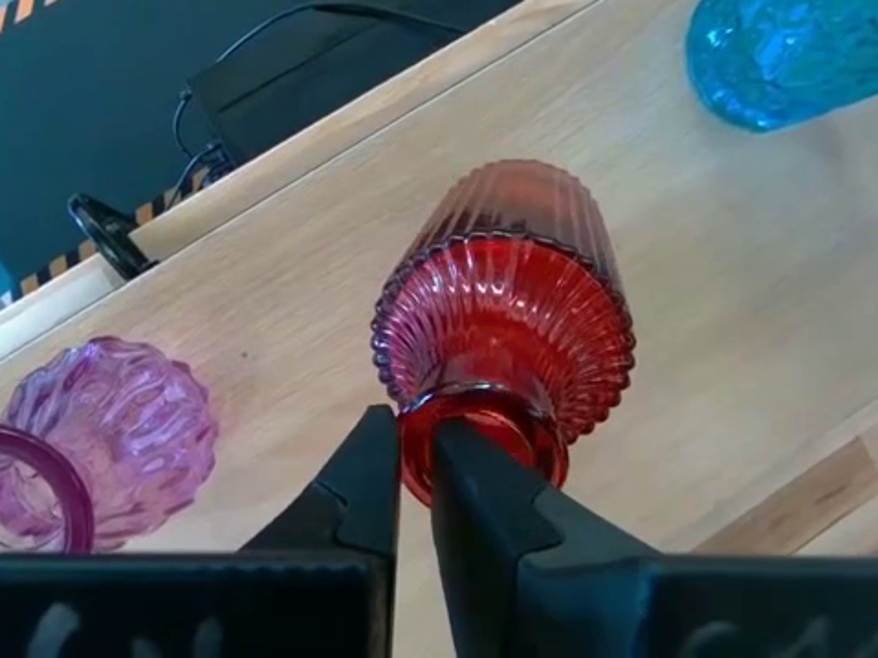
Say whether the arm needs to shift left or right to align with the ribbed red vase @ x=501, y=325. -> Right
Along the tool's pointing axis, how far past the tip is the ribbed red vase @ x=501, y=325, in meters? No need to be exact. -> 0.01 meters
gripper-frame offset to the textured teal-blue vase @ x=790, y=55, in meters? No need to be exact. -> Right: 0.13 meters / up: 0.07 meters / forward: 0.11 meters
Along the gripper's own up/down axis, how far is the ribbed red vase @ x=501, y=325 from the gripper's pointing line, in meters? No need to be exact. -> Up: 0.02 meters
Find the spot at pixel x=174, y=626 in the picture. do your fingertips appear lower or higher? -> Higher
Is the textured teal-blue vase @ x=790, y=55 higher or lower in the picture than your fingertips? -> Higher
